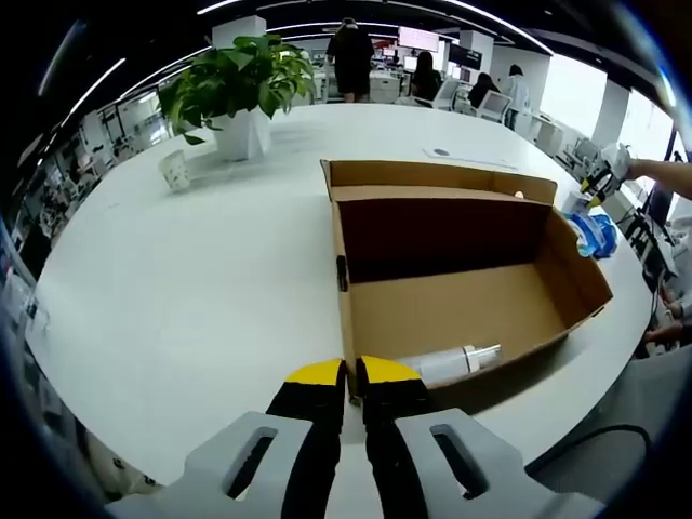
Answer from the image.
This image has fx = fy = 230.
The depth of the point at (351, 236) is 21.5 cm.
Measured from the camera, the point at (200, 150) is 56.2 cm away.
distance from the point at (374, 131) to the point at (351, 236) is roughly 50.0 cm
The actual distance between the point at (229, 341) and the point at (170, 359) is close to 8.7 cm.
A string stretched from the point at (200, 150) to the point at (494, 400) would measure 89.7 cm.
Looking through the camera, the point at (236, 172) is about 42.5 cm away.
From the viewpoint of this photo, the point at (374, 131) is 57.8 cm away.
